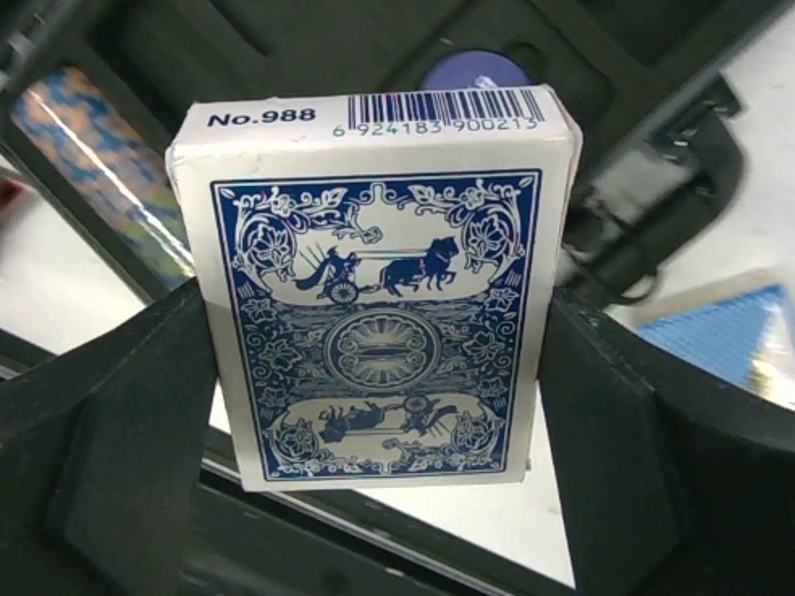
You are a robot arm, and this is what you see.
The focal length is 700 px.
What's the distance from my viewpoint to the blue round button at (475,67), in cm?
28.7cm or so.

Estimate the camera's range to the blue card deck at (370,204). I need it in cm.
11.7cm.

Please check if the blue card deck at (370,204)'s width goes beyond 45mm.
Yes.

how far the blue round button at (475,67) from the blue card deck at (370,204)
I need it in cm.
18.3cm or so.

